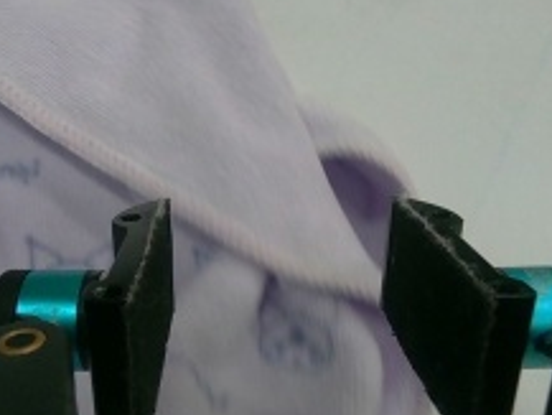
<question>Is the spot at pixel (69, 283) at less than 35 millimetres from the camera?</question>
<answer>No</answer>
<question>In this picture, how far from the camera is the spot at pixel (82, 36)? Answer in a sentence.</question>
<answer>It's roughly 138 millimetres from the lens.</answer>
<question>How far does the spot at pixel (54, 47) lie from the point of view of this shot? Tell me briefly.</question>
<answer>Roughly 135 millimetres from the viewpoint.</answer>
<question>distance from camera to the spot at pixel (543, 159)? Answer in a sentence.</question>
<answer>The camera is 231 millimetres from the spot at pixel (543, 159).</answer>
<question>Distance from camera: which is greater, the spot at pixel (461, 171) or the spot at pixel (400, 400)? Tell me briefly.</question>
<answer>Looks like the spot at pixel (461, 171).</answer>
